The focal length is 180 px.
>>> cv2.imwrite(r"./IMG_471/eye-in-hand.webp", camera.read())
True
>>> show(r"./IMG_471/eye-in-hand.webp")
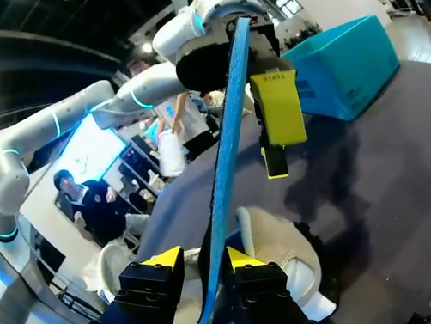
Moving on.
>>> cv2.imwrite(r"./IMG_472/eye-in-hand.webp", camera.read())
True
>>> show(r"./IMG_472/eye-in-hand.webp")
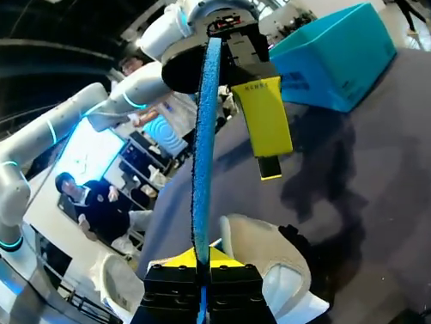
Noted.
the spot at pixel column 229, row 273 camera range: 7.3 centimeters
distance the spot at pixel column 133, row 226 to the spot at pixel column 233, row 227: 191.7 centimeters
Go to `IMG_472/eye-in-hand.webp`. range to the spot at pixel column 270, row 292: 9.2 centimeters
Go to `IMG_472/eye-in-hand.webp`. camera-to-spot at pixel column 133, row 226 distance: 169.3 centimeters
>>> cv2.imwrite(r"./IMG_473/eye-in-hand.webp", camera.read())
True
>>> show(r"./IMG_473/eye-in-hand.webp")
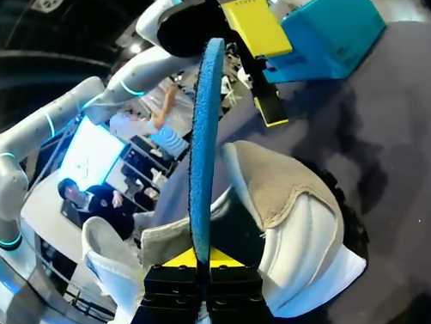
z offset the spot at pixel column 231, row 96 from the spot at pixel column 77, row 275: 246.0 centimeters
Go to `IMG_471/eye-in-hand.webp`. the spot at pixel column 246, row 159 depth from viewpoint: 46.3 centimeters
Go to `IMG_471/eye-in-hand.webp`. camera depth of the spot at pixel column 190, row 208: 48.1 centimeters
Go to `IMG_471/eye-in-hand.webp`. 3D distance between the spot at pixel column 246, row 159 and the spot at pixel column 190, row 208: 20.2 centimeters
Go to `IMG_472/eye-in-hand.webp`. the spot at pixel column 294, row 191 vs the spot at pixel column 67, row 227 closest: the spot at pixel column 294, row 191
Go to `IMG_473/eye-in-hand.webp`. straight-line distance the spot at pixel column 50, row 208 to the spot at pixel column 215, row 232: 352.9 centimeters
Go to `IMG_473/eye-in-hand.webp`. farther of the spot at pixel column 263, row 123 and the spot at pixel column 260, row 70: the spot at pixel column 263, row 123
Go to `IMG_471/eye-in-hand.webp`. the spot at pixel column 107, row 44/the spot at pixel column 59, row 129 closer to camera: the spot at pixel column 59, row 129
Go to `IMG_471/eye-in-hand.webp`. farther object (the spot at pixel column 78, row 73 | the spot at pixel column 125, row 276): the spot at pixel column 78, row 73
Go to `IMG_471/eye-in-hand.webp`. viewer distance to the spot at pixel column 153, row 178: 397.5 centimeters
